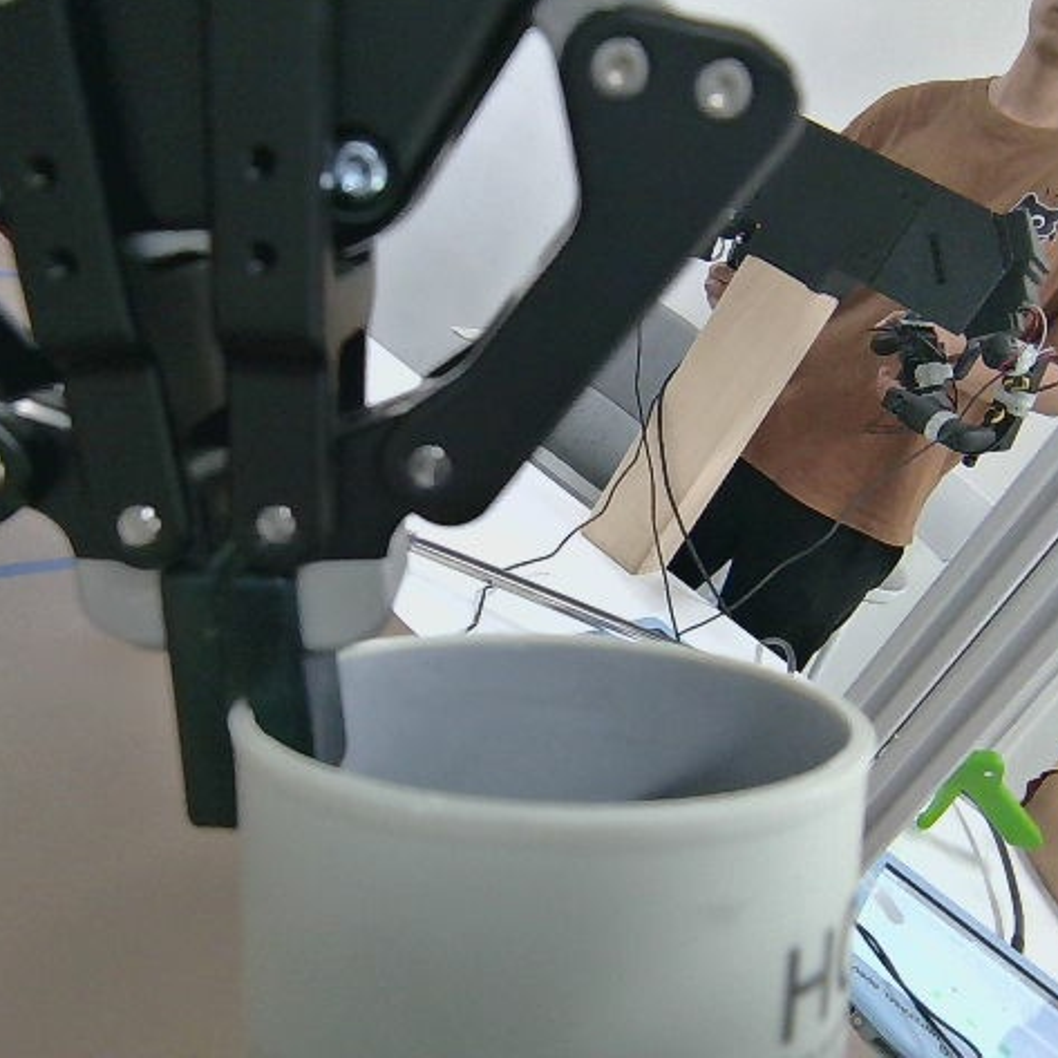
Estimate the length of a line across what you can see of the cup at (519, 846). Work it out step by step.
Real span ≈ 7.9 cm
Opposite edges: (242, 846), (860, 846)
Span in the image = 860 − 242 = 618 px
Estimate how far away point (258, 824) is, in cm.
13.1
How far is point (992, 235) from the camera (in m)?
1.031
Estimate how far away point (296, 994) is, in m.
0.130
